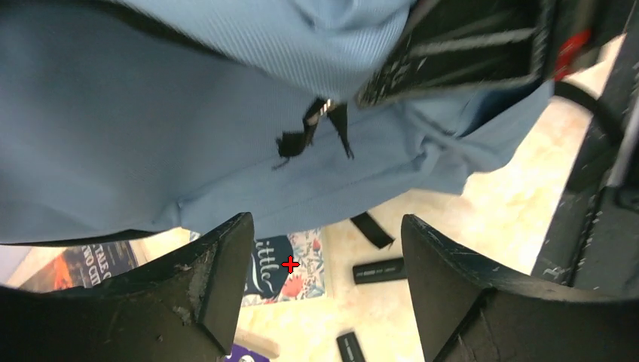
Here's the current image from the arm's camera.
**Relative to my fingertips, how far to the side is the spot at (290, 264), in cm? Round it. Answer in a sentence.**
Compared with the fingertips, the spot at (290, 264) sits off to the side by 5 centimeters to the left.

